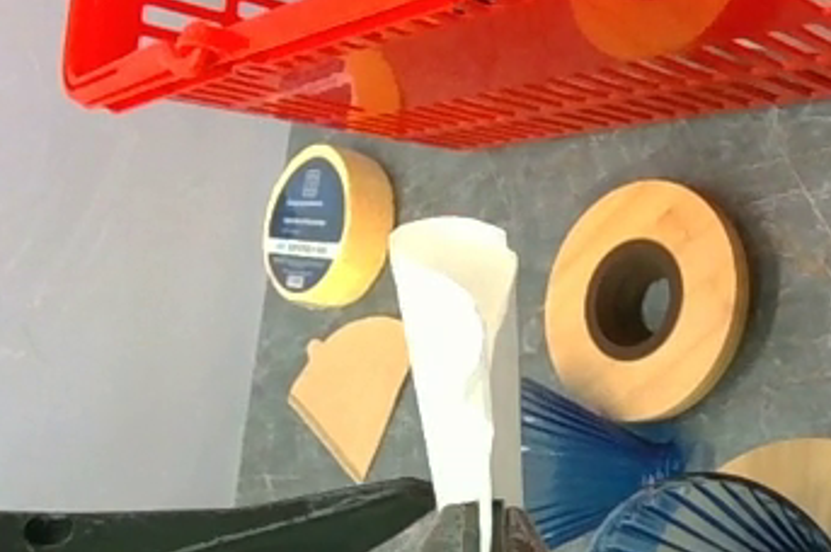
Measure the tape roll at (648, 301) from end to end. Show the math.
Actual size ≈ 11.8 cm
Endpoints: (646, 182), (646, 420)
Apparent size = 420 - 182 = 238 px
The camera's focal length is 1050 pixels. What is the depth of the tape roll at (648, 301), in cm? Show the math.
Distance = focal length · actual size / apparent size = 1050 · 11.8 / 238 = 52.1 cm
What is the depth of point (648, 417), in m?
0.51
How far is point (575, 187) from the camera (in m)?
0.59
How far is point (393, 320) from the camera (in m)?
0.69
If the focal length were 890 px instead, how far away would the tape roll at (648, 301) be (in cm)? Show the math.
Distance = focal length · actual size / apparent size = 890 · 11.8 / 238 = 44.1 cm
